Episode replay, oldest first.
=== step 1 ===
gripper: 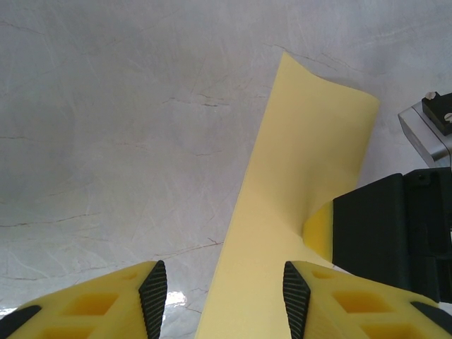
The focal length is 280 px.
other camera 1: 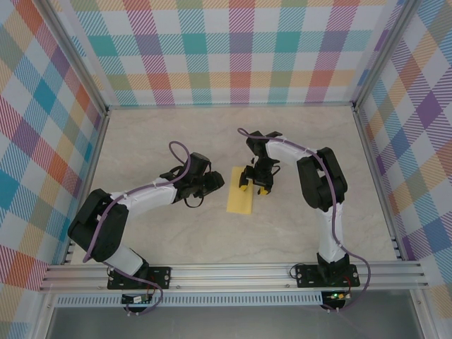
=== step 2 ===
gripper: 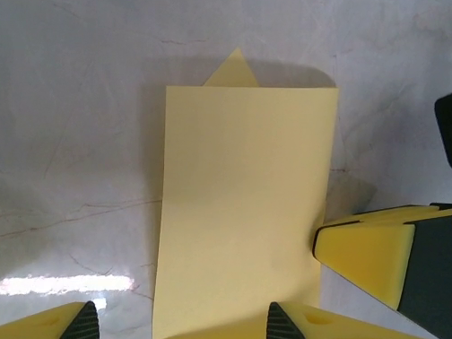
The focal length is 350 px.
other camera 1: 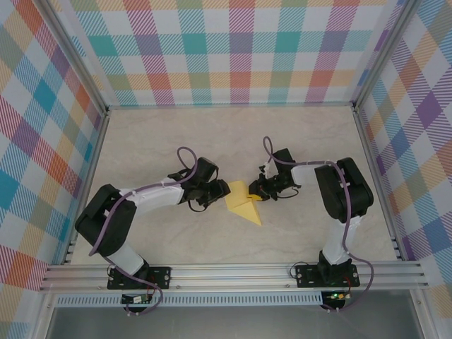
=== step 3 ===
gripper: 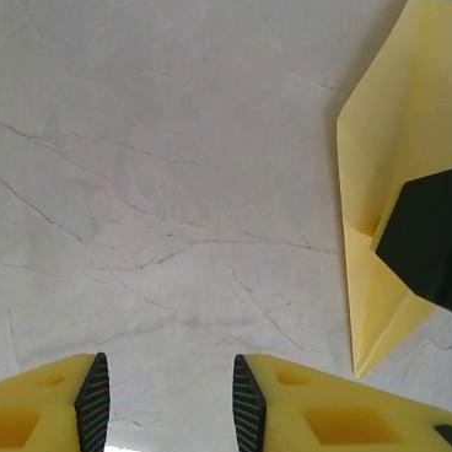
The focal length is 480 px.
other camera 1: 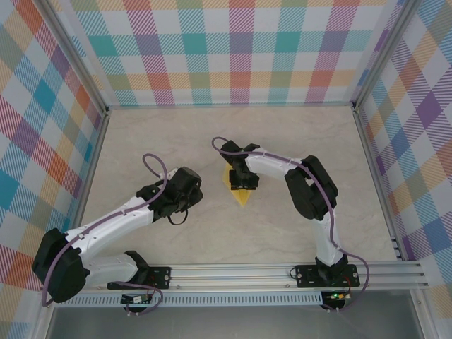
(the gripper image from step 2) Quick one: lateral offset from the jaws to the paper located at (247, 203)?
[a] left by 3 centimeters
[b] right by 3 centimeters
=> [b]
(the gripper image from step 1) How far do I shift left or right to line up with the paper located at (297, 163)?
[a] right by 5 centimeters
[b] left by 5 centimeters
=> [a]
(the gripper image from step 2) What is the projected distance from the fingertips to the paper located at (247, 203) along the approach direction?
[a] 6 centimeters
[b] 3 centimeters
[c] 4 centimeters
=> [a]
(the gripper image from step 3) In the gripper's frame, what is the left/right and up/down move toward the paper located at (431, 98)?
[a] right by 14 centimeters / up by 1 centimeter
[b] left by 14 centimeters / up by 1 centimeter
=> [a]
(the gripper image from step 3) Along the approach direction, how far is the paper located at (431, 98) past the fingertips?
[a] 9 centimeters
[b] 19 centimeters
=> [b]
